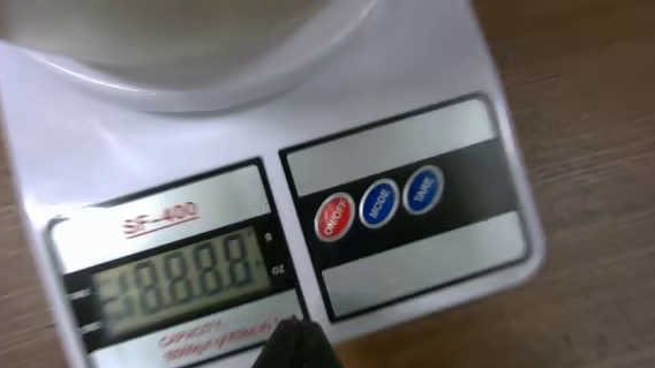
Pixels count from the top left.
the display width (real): 2 cm
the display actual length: 5 cm
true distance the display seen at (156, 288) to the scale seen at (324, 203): 6 cm
